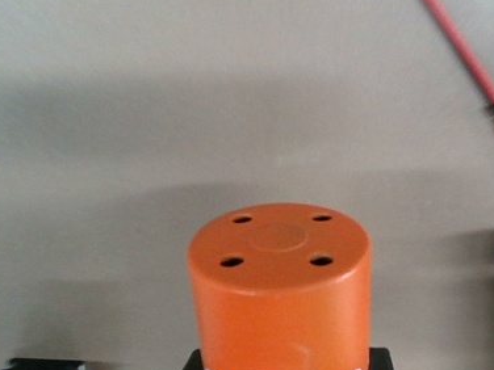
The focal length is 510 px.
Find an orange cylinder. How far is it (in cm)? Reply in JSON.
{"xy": [283, 269], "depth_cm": 11.2}
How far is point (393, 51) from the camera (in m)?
0.195
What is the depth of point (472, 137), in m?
0.206
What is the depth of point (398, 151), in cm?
20.7
